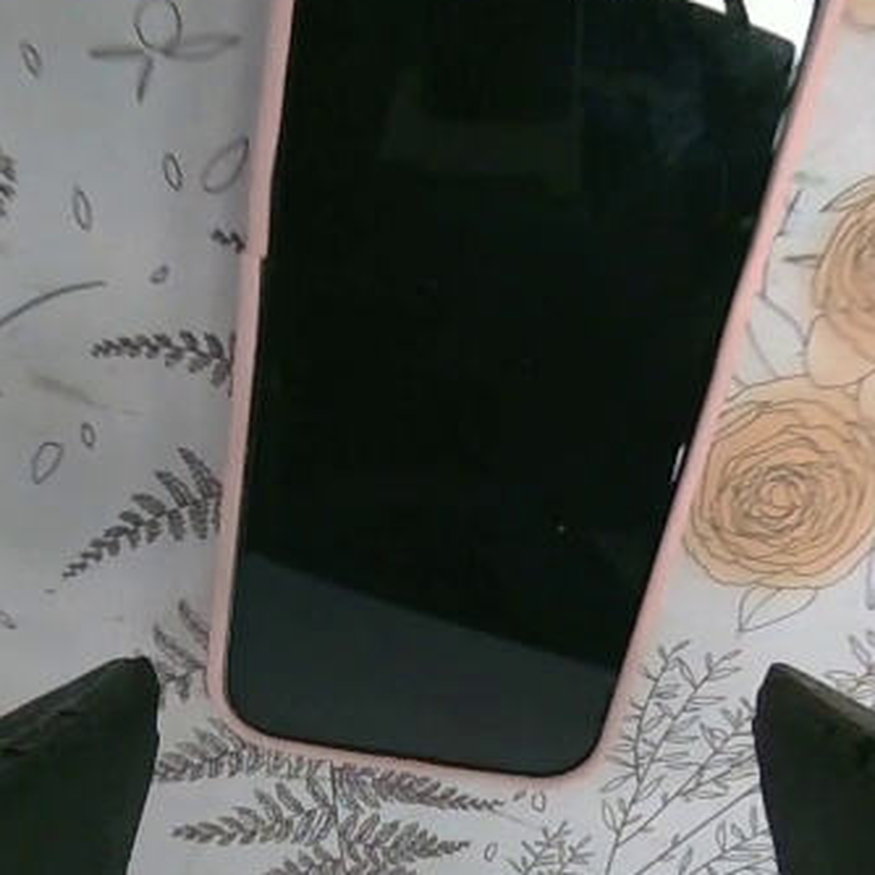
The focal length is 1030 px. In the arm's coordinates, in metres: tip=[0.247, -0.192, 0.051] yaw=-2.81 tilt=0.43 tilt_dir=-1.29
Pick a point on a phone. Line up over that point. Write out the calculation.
Phone: pixel (525, 116)
Where the gripper would land: (447, 593)
Offset right in the picture: about 0.011 m
Offset up in the picture: about 0.077 m
Picture right, in the arm's axes = (cos(yaw), sin(yaw)) = (cos(-2.81), sin(-2.81)) = (-0.946, -0.326)
Picture up, in the arm's axes = (-sin(yaw), cos(yaw)) = (0.326, -0.946)
Move = offset right * picture right + offset up * picture up = 0.011 * (-0.946, -0.326) + 0.077 * (0.326, -0.946) = (0.015, -0.076) m
New position = tip + move = (0.247, -0.192) + (0.015, -0.076) = (0.262, -0.268) m
Length of the move = sqrt(0.015^2 + (-0.076)^2) = 0.077 m
Lined up to begin with (within 0.02 m)? 0.077 >= 0.02, so no
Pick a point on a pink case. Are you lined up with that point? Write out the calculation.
Pink case: pixel (263, 195)
Where the gripper would land: (447, 593)
Offset right in the picture: about -0.027 m
Offset up in the picture: about 0.065 m
Picture right, in the arm's axes = (cos(yaw), sin(yaw)) = (cos(-2.81), sin(-2.81)) = (-0.946, -0.326)
Picture up, in the arm's axes = (-sin(yaw), cos(yaw)) = (0.326, -0.946)
Move = offset right * picture right + offset up * picture up = -0.027 * (-0.946, -0.326) + 0.065 * (0.326, -0.946) = (0.047, -0.053) m
New position = tip + move = (0.247, -0.192) + (0.047, -0.053) = (0.294, -0.245) m
Length of the move = sqrt(0.047^2 + (-0.053)^2) = 0.071 m
Lined up (within 0.02 m)? 0.071 >= 0.02, so no
